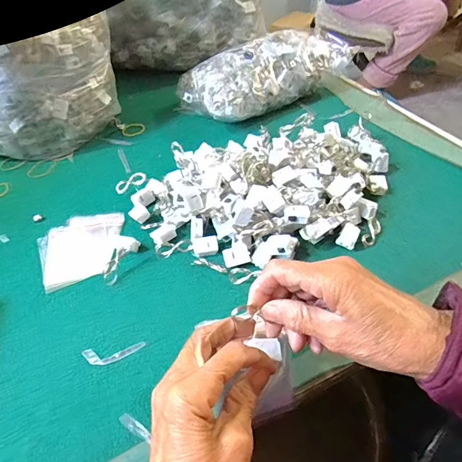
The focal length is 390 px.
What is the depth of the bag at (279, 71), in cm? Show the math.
Endpoints: (181, 107), (348, 44)
Actual span: about 30.2 cm
Span in the image = sqrt((348 - 181)^2 + (107 - 44)^2) = 178 px
Depth = focal length * actual span / span in the image = 390 * 30.2 / 178 = 66.2 cm
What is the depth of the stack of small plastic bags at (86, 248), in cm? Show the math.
Endpoints: (38, 251), (124, 220)
Actual span: about 10.9 cm
Span in the image = sqrt((124 - 38)^2 + (251 - 220)^2) = 91 px
Depth = focal length * actual span / span in the image = 390 * 10.9 / 91 = 46.7 cm
